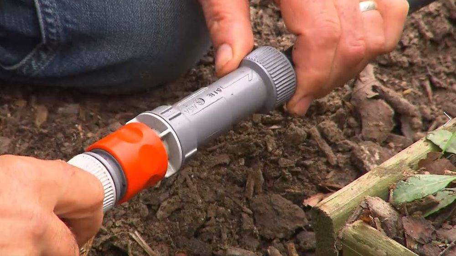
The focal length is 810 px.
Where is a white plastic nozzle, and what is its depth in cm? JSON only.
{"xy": [99, 174], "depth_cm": 43.1}
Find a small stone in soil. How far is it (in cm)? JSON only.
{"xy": [277, 216], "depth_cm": 57.0}
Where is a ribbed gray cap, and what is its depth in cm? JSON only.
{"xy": [276, 72], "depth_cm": 50.8}
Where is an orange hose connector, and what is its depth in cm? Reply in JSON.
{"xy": [136, 156], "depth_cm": 44.2}
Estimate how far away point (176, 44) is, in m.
0.647
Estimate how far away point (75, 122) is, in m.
0.622
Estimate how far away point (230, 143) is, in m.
0.616
